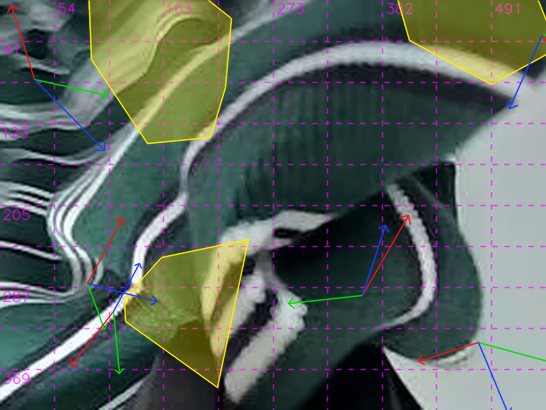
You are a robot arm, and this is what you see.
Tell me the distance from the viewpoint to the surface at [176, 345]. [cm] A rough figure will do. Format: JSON {"estimate_cm": 7}
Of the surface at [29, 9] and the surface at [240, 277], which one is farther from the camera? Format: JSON {"estimate": "surface at [29, 9]"}
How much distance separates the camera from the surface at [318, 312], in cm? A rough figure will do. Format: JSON {"estimate_cm": 6}
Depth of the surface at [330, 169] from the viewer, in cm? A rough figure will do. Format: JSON {"estimate_cm": 6}
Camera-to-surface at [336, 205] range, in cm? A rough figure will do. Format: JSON {"estimate_cm": 7}
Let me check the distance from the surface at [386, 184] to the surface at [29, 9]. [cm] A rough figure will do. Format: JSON {"estimate_cm": 23}
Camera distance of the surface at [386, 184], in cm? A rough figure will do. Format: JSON {"estimate_cm": 7}
